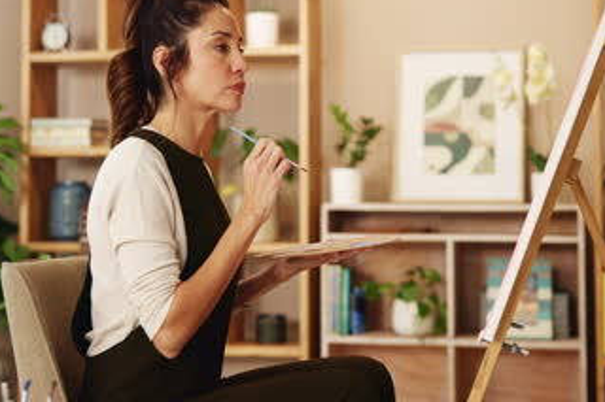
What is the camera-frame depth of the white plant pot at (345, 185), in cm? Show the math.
Opposite edges: (345, 167), (345, 204)
True size across the view ≈ 15.0 cm
Size in pixels = 204 − 167 = 37 px
Focal length ≈ 1080 px
Distance = focal length × true size ÷ size in pixels = 1080 × 15.0 ÷ 37 = 437.8 cm
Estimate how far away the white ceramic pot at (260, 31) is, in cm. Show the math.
Opposite edges: (262, 11), (262, 48)
True size across the view ≈ 15.3 cm
Size in pixels = 48 − 11 = 37 px
Distance = focal length × true size ÷ size in pixels = 1080 × 15.3 ÷ 37 = 446.6 cm
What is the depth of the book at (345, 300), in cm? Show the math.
Opposite edges: (346, 266), (344, 335)
True size across the view ≈ 27.0 cm
Size in pixels = √((346 − 344)² + (335 − 266)²) = 69 px
Distance = focal length × true size ÷ size in pixels = 1080 × 27.0 ÷ 69 = 422.6 cm
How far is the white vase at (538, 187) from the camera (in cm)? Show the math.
Opposite edges: (535, 171), (536, 198)
True size across the view ≈ 10.8 cm
Size in pixels = √((536 − 535)² + (198 − 171)²) = 27 px
Distance = focal length × true size ÷ size in pixels = 1080 × 10.8 ÷ 27 = 432.0 cm
